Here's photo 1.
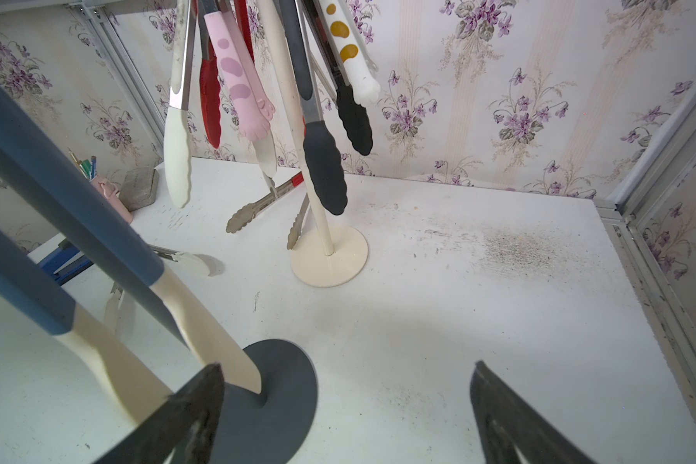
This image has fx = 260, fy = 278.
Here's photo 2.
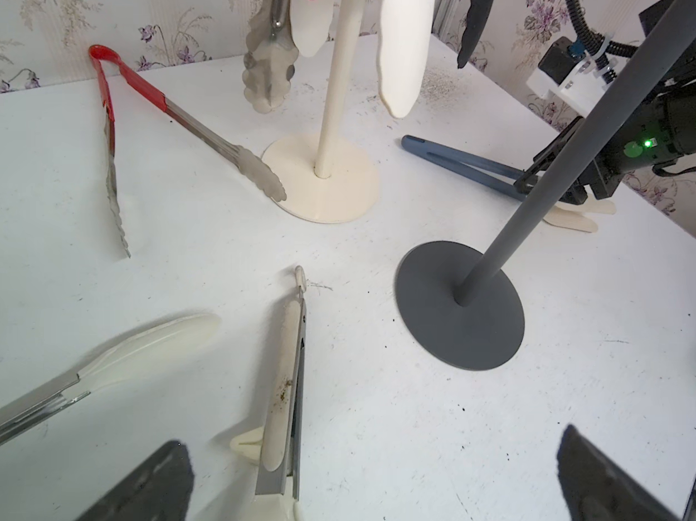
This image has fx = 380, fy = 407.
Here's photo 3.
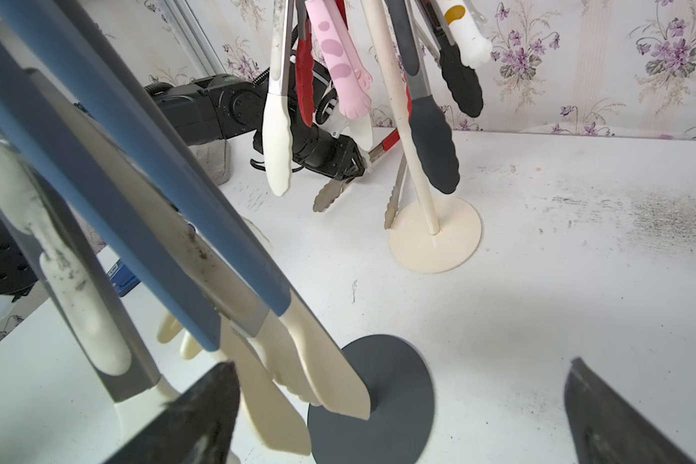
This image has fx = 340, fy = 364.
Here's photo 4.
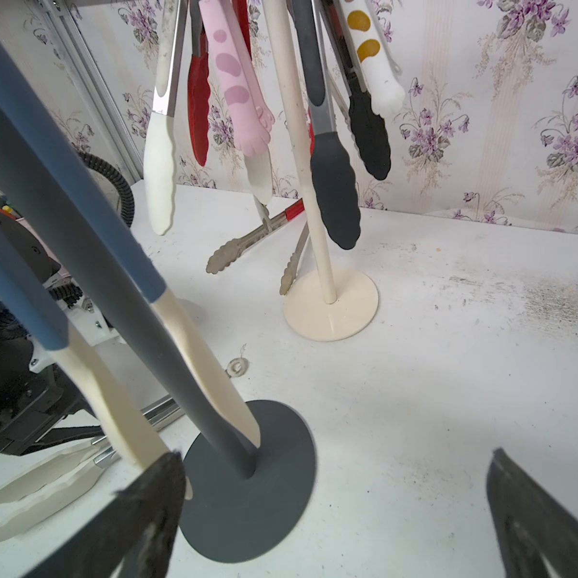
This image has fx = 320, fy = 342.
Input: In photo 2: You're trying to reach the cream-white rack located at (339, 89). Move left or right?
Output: Left for the cream-white rack located at (339, 89).
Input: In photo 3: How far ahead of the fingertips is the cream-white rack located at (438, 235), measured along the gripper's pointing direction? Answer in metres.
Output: Approx. 0.355 m.
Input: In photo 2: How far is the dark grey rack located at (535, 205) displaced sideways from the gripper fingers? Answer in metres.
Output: It comes to 0.115 m to the right.
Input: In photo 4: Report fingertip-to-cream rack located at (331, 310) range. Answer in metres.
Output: Something like 0.366 m.
